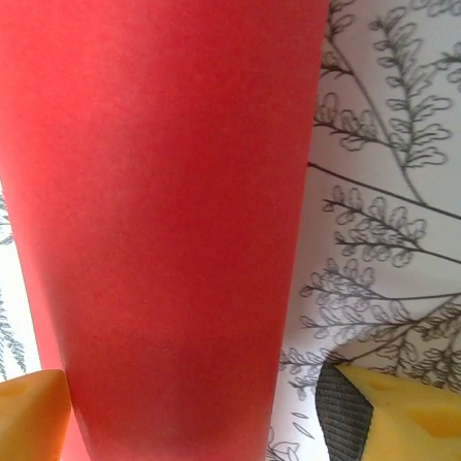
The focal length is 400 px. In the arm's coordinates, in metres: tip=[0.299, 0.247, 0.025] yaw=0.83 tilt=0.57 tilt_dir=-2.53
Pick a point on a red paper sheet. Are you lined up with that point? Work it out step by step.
Red paper sheet: at (150, 107)
Spot straight below the gripper: (197, 385)
Offset right in the picture ≈ 0.003 m
Offset up in the picture ≈ 0.062 m
Picture right, in the arm's axes = (cos(yaw), sin(yaw)) = (cos(0.83), sin(0.83)) = (0.675, 0.738)
Picture up, in the arm's axes = (-sin(yaw), cos(yaw)) = (-0.738, 0.675)
Move = offset right × picture right + offset up × picture up = 0.003 × (0.675, 0.738) + 0.062 × (-0.738, 0.675) = (-0.044, 0.044) m
Target = tip + move = (0.299, 0.247) + (-0.044, 0.044) = (0.255, 0.291) m
Length of the move = √((-0.044)² + 0.044²) = 0.062 m
Lined up (within 0.02 m)? 0.062 ≥ 0.02, so no
